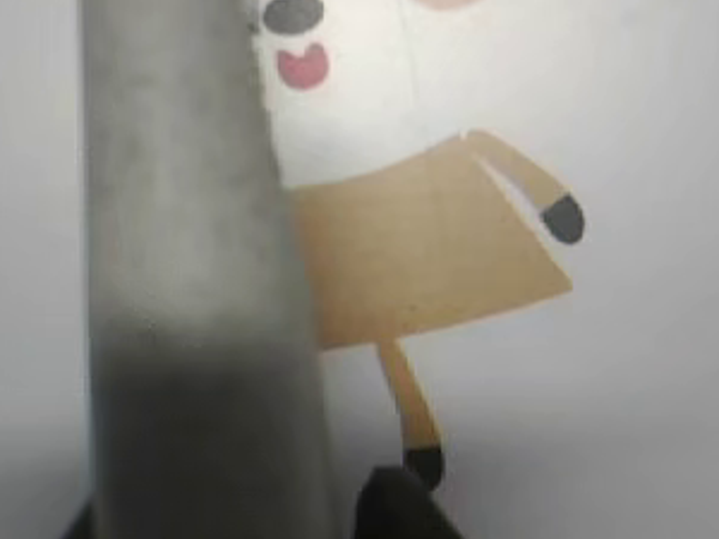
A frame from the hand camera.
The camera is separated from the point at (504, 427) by 0.162 metres.
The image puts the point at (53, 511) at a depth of 0.164 metres.
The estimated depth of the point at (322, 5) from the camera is 0.162 metres.
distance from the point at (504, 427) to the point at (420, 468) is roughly 0.013 metres
